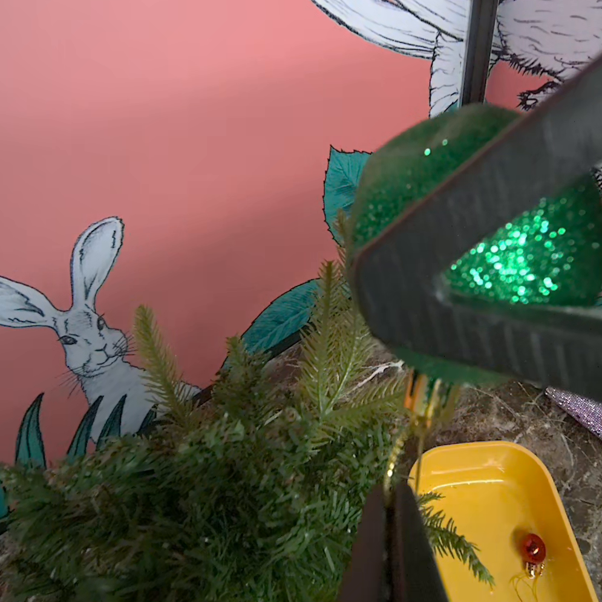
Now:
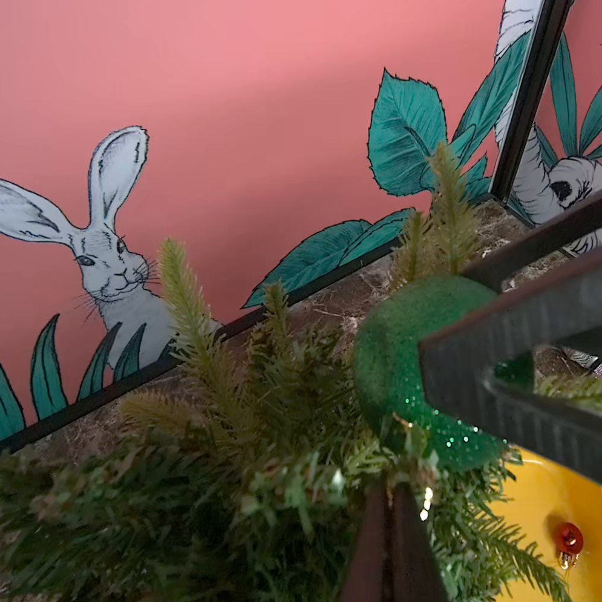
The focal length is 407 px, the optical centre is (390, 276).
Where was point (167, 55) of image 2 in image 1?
[137, 157]
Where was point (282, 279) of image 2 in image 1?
[256, 340]
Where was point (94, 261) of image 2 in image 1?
[76, 340]
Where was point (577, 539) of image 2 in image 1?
[539, 548]
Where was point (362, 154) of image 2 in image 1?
[319, 218]
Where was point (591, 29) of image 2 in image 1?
[506, 95]
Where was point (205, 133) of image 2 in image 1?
[174, 216]
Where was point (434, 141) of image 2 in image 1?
hidden
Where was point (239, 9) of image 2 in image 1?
[197, 114]
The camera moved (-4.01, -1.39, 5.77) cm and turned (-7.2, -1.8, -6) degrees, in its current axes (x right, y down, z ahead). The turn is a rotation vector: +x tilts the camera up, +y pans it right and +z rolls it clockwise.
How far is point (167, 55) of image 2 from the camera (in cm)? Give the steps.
Match in image 1: (137, 157)
Lens distortion: small, but non-square pixels can throw off triangulation
Depth by eye ≈ 37.8 cm
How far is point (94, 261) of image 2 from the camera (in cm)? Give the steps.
Match in image 1: (76, 340)
Lens distortion: small
Without the rotation = (76, 340) rotated by (7.2, 1.8, 6) degrees = (96, 256)
Parallax in y = 256 - 261 = -5 px, too small to triangulate
Depth by eye ≈ 44.9 cm
